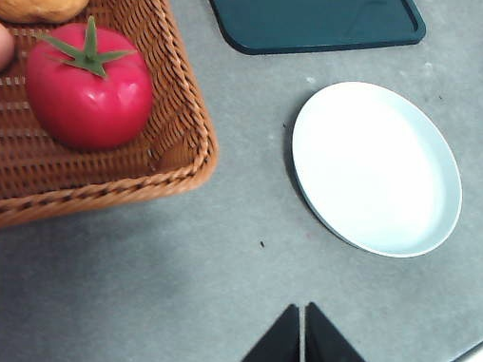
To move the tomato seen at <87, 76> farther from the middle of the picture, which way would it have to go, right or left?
Left.
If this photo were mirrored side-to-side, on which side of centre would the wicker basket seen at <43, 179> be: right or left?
Right.
